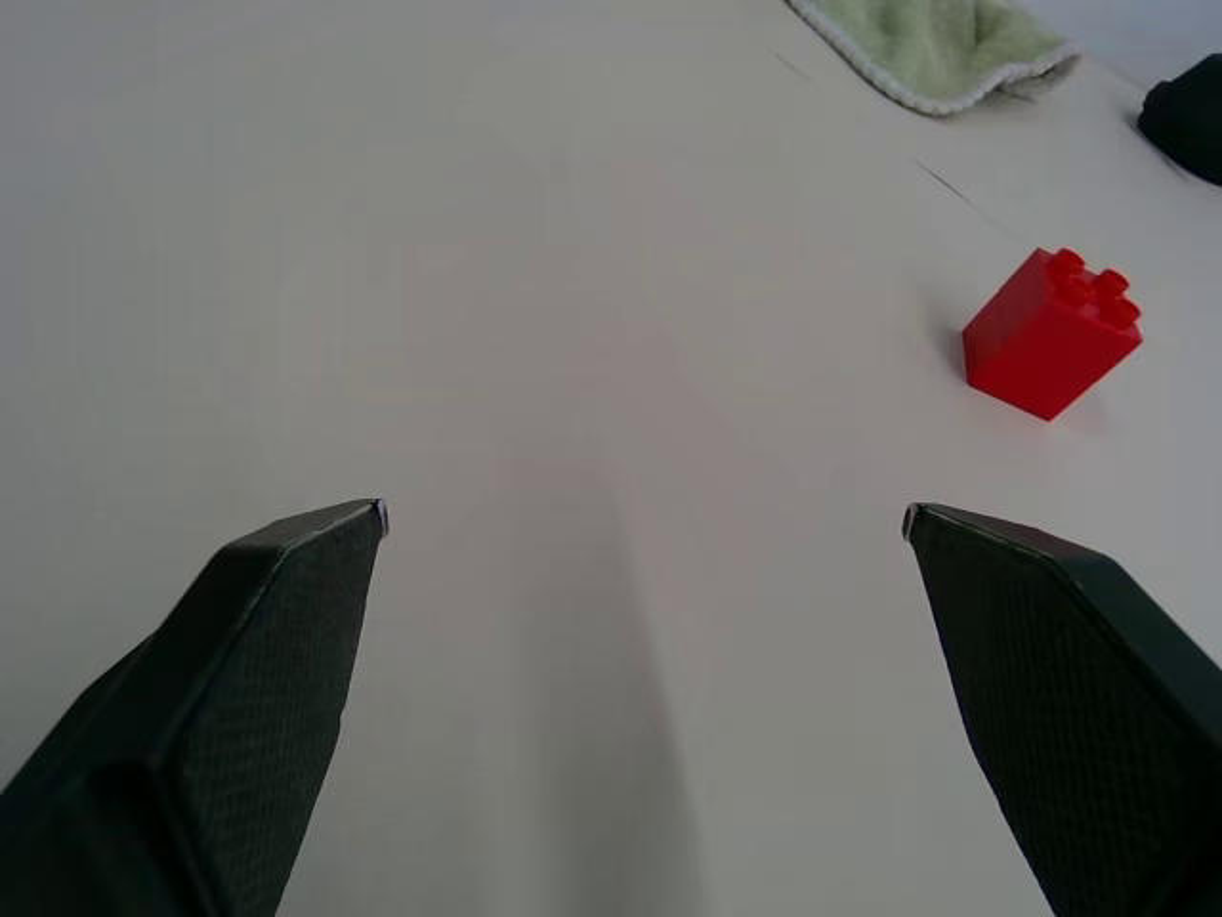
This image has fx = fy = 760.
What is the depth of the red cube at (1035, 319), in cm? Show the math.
Physical span ≈ 4.2 cm
Endpoints: (1002, 286), (1097, 381)
Span in pixels = sqrt((1097 - 1002)^2 + (381 - 286)^2) = 134 px
Distance = focal length * physical span / span in pixels = 760 * 4.2 / 134 = 23.8 cm
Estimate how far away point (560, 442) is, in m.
0.175
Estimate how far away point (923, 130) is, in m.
0.384
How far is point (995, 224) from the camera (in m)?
0.335
